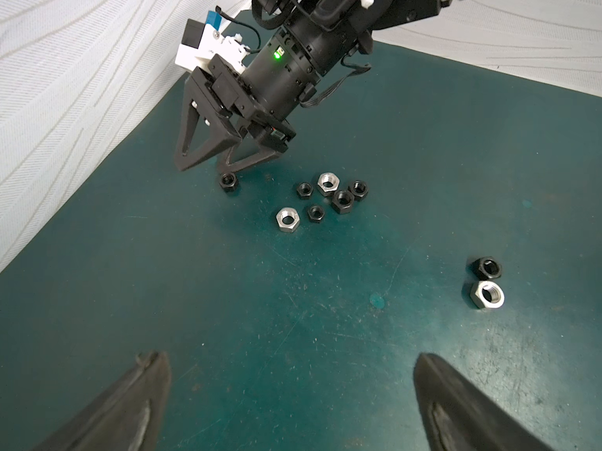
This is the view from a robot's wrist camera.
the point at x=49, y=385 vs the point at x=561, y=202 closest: point at x=49, y=385
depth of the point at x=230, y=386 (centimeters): 23.4
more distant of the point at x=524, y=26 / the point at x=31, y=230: point at x=524, y=26
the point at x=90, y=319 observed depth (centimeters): 25.7
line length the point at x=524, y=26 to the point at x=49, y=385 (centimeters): 68.7
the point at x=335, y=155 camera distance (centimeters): 33.3
